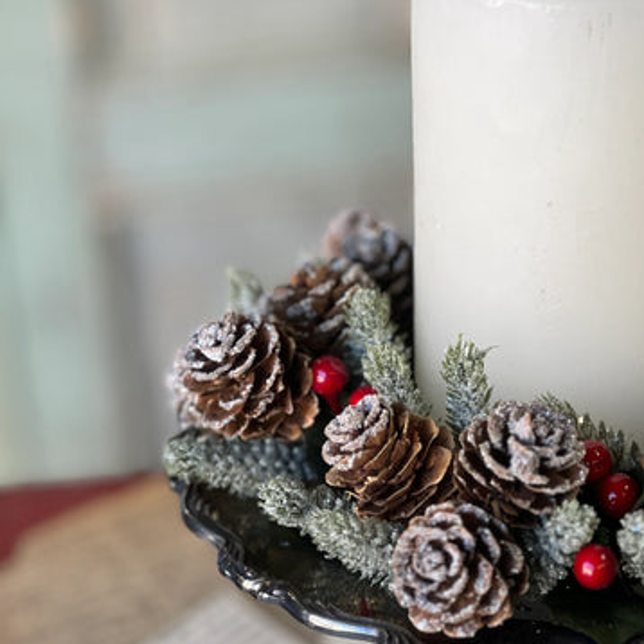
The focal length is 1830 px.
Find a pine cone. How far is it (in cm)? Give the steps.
Location: (243, 382)
Opposite edges: (177, 360), (317, 403)
Size in pixels = √((317 − 177)² + (403 − 360)²) = 146 px
True size ≈ 3.9 cm
Depth = focal length × true size / size in pixels = 1830 × 3.9 / 146 = 48.9 cm
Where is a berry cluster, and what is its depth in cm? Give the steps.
Location: (612, 511)
Opposite edges: (596, 590), (608, 450)
Size in pixels = √((608 − 596)² + (590 − 450)²) = 141 px
True size ≈ 3.6 cm
Depth = focal length × true size / size in pixels = 1830 × 3.6 / 141 = 46.7 cm
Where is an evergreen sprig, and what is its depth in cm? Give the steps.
Location: (234, 461)
Opposite edges: (162, 457), (313, 465)
Size in pixels = √((313 − 162)² + (465 − 457)²) = 151 px
True size ≈ 4.1 cm
Depth = focal length × true size / size in pixels = 1830 × 4.1 / 151 = 49.7 cm
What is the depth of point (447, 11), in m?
0.453
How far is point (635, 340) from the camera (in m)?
0.478
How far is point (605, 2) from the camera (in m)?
0.432
